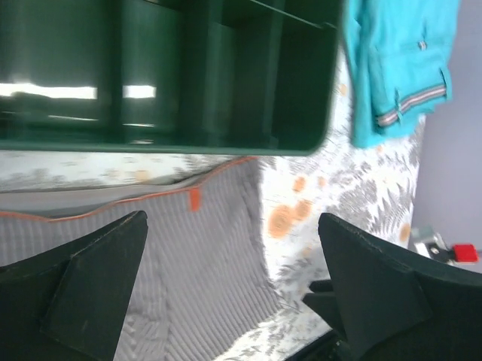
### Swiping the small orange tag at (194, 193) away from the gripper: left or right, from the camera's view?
left

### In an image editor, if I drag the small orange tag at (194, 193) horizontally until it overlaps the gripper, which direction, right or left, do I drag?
right

